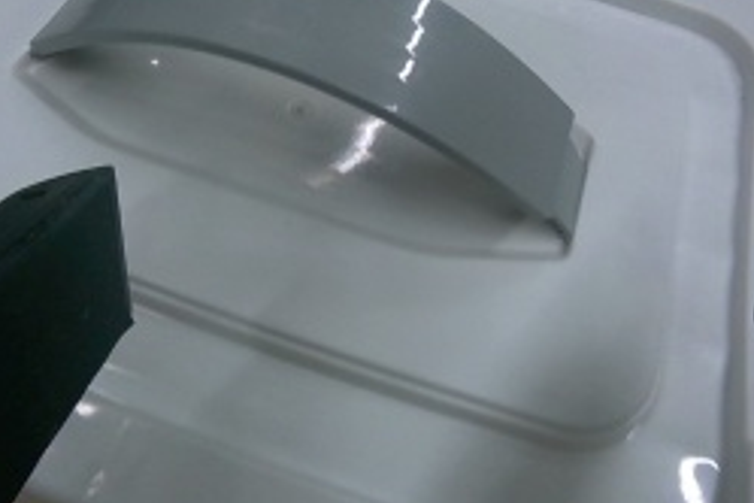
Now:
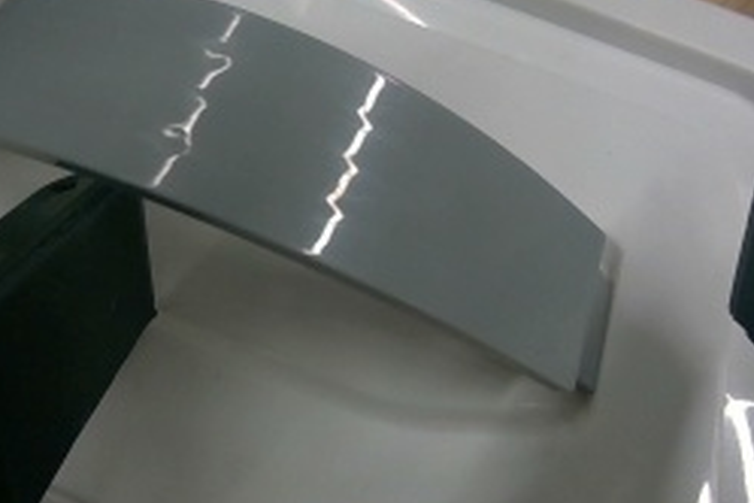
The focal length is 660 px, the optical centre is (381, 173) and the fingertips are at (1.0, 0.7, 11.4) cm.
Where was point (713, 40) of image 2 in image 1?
out of view
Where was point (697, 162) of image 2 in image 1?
[661, 81]
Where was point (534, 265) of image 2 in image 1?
[521, 131]
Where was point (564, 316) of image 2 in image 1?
[547, 173]
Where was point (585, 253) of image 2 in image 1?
[562, 124]
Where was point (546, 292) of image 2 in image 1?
[532, 152]
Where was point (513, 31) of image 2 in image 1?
out of view
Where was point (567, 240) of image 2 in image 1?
[550, 116]
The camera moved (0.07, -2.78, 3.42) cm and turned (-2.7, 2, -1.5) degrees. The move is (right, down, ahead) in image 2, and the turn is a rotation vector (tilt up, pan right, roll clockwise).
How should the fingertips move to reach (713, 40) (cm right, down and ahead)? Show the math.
Same point in image 1: out of view, so can't triangulate
Depth ≈ 15.1 cm
Right of the camera = (x − centre x) × depth ÷ focal length = (713 − 381) × 15.1 ÷ 660 = 7.6 cm
Down from the camera = (y − centre y) × depth ÷ focal length = (40 − 173) × 15.1 ÷ 660 = -3.0 cm
Offset = (right, down, depth) − fingertips = (7.6, -3.0, 15.1) − (1.0, 0.7, 11.4) = (6.6, -3.7, 3.7) cm
Would the fingertips close on that exact spot? no
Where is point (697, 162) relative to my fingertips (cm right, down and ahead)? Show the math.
Same point in image 1: (661, 81)
Lens distortion: small
With the camera's turn undone = (661, 81) rotated by (2.7, -2, 1.5) degrees = (639, 58)
Parallax in y = 58 − 162 = -104 px
Pixels from centre = 58 − 173 = -115 px
Depth = (focal length × move down − pixels from centre × move ahead) ÷ parallax = (660 × (-2.78) − (-115) × 3.42) ÷ (-104) = (-1834.8 − (-393.3)) ÷ (-104) = -1441.5 ÷ (-104) = 13.9 cm
Right of the camera = (x − centre x) × depth ÷ focal length = (697 − 381) × 13.9 ÷ 660 = 6.7 cm
Down from the camera = (y − centre y) × depth ÷ focal length = (162 − 173) × 13.9 ÷ 660 = -0.2 cm
Offset = (right, down, depth) − fingertips = (6.7, -0.2, 13.9) − (1.0, 0.7, 11.4) = (5.7, -0.9, 2.5) cm
Would the fingertips close on that exact spot? no
